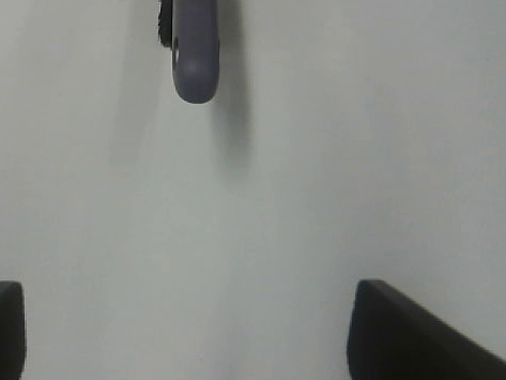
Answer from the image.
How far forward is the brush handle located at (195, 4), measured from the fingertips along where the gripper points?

About 24.0 centimetres.

